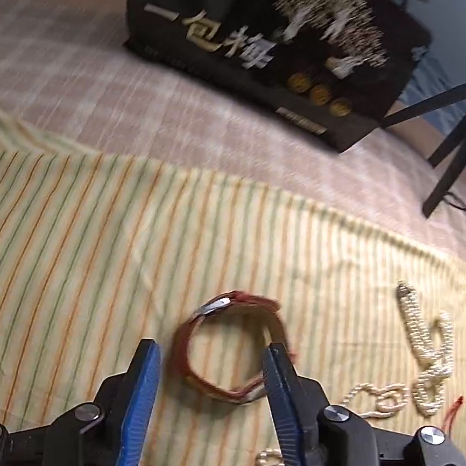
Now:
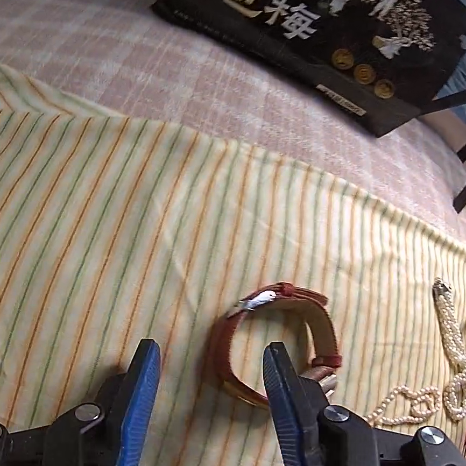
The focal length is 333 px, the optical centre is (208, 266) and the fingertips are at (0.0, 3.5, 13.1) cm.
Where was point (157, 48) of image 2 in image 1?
[129, 86]
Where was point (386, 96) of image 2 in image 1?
[342, 113]
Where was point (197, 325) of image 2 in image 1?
[163, 330]
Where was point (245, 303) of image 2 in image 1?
[202, 309]
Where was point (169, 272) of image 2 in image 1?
[138, 285]
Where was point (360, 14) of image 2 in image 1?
[312, 39]
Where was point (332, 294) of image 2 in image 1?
[289, 299]
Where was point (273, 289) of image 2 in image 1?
[227, 297]
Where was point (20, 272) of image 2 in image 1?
[14, 288]
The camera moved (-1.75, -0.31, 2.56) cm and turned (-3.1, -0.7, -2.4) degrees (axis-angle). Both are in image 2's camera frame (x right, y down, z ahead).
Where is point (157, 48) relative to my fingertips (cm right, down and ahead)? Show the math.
In image 1: (129, 86)
Lens distortion: too large to triangulate
Depth ≈ 19.5 cm
Right of the camera ≈ -3.5 cm
Down from the camera ≈ -15.2 cm
Offset = (right, down, depth) - fingertips = (-3.5, -15.2, 19.5) - (0.0, 3.5, 13.1) = (-3.5, -18.7, 6.4) cm
Is that point where the fingertips would close? no
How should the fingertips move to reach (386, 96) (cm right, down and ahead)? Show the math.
In image 1: (342, 113)
Lens distortion: too large to triangulate
Depth ≈ 20.8 cm
Right of the camera ≈ 13.9 cm
Down from the camera ≈ -13.3 cm
Offset = (right, down, depth) - fingertips = (13.9, -13.3, 20.8) - (0.0, 3.5, 13.1) = (13.9, -16.8, 7.7) cm
Is that point where the fingertips would close? no
